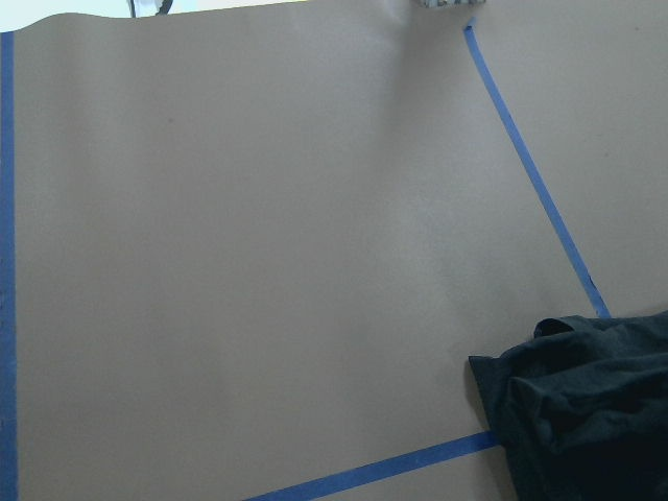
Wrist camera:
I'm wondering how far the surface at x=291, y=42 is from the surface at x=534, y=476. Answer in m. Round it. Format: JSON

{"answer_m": 0.39}

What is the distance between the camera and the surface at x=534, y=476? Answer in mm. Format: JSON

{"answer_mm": 298}

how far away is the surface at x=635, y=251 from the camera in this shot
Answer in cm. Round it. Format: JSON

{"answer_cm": 38}

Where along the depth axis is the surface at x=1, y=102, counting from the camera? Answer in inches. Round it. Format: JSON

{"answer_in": 15}

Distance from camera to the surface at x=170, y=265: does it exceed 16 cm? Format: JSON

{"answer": true}

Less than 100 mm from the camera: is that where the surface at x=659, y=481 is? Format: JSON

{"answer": false}

